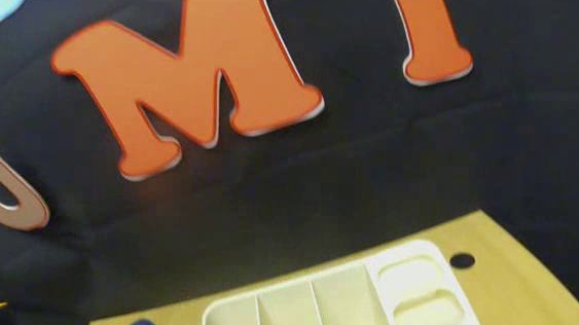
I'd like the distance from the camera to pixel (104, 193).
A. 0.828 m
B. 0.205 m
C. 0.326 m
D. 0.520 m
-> D
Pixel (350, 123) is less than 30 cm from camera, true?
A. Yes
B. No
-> B
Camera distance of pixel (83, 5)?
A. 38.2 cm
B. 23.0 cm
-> A
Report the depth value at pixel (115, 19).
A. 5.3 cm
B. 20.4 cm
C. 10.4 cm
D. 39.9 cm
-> D
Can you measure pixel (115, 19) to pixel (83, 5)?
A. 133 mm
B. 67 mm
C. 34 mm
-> B
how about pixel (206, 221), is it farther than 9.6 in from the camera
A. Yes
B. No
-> A
